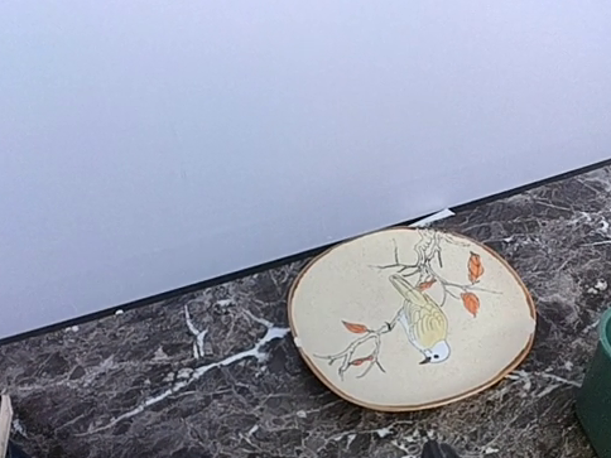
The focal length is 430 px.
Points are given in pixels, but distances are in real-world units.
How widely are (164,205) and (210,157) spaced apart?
6.6 centimetres

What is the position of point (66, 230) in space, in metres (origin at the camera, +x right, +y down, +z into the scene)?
(-0.238, 0.000, 0.388)

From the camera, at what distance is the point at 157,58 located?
1.105 feet

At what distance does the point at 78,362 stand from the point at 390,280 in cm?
30.3

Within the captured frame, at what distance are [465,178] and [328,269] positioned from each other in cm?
22.4

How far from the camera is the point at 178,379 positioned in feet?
1.10

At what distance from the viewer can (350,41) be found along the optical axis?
1.238 feet

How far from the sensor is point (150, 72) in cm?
34.2

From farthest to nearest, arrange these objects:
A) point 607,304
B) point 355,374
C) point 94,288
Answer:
1. point 94,288
2. point 607,304
3. point 355,374

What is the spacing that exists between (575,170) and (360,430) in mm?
500

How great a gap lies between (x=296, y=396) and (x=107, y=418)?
157 mm

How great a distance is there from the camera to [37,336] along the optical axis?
0.39 metres

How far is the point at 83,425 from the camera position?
301 millimetres

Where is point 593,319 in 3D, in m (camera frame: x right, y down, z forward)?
(0.251, 0.078, 0.314)

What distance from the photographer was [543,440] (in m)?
0.24

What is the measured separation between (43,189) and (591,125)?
0.69m

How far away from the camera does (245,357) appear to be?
13.62 inches

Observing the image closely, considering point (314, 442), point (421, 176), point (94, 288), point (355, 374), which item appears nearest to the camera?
point (314, 442)

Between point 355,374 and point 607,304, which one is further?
point 607,304

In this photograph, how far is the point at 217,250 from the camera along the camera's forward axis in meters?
0.45

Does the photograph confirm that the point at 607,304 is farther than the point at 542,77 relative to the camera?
No

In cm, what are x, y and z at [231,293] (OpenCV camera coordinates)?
(-7.2, 6.2, 41.5)

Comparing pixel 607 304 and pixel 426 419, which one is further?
pixel 607 304
